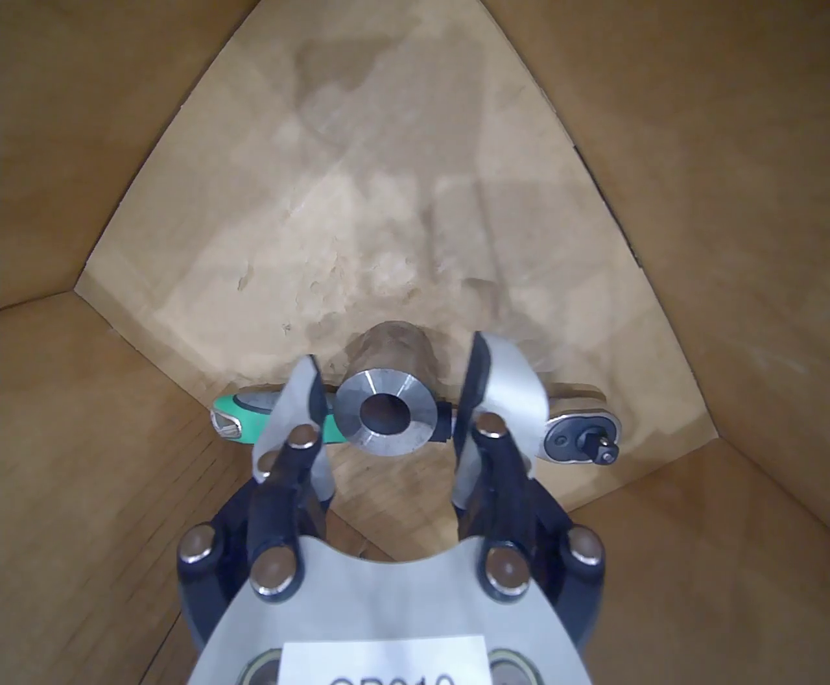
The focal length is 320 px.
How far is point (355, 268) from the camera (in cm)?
14.4
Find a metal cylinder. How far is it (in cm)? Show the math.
Location: (386, 416)
Opposite edges: (339, 388), (432, 388)
Span in pixels = 432 - 339 = 93 px
Actual span ≈ 3.0 cm
Depth = focal length × actual span / span in pixels = 320 × 3.0 / 93 = 10.3 cm
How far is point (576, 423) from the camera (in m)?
0.15
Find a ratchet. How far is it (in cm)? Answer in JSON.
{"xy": [581, 440], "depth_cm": 15.0}
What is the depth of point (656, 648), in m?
0.12
